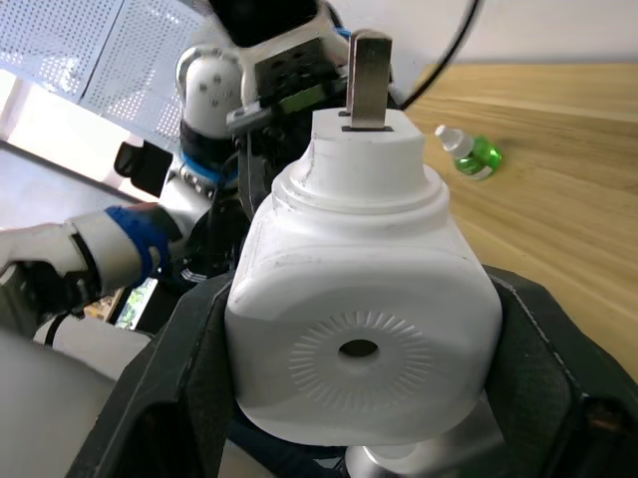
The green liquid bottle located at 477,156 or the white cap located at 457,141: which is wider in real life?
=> The green liquid bottle.
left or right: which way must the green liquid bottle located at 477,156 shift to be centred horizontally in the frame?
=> Left.
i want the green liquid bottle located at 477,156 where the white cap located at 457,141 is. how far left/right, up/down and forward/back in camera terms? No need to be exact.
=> 2 cm to the left; 1 cm up; 0 cm back.
